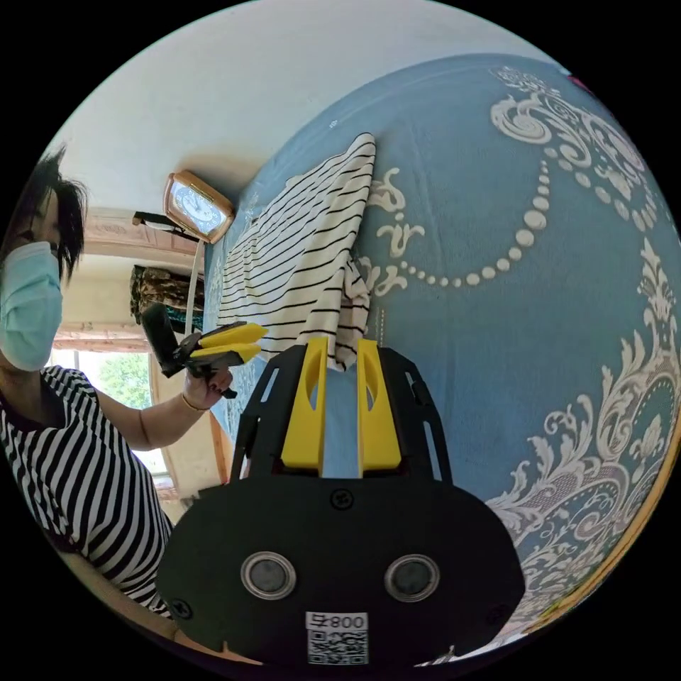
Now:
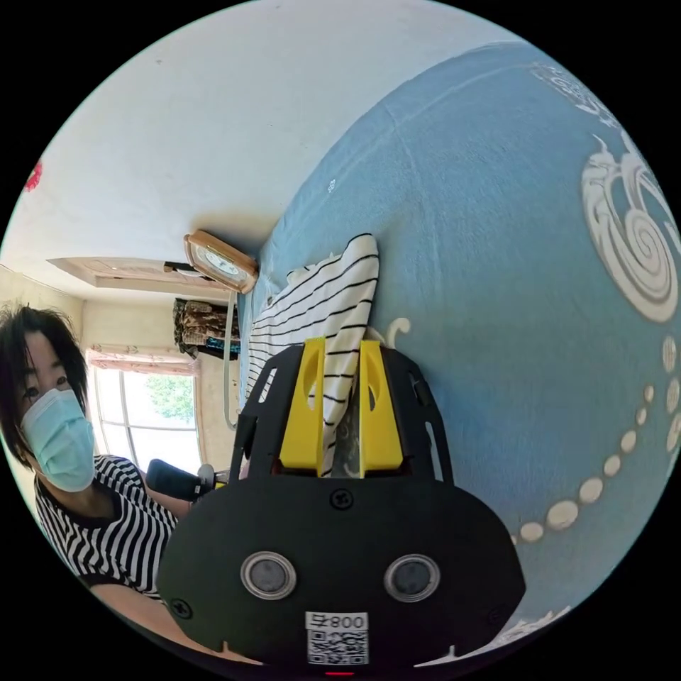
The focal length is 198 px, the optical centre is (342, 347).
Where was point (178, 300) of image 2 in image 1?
[136, 267]
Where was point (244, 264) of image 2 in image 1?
[223, 205]
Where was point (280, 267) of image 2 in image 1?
[266, 195]
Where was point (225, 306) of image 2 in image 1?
[185, 274]
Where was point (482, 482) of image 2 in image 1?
[477, 222]
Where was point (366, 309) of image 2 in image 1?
[370, 168]
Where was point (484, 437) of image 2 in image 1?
[465, 198]
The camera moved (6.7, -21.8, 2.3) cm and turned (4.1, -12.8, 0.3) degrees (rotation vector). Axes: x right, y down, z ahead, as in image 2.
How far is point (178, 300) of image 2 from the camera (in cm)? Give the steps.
In image 1: (136, 267)
Lens distortion: too large to triangulate
Depth ≈ 214.6 cm
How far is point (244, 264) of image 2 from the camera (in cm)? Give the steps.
In image 1: (223, 205)
Lens distortion: too large to triangulate
Depth ≈ 82.1 cm
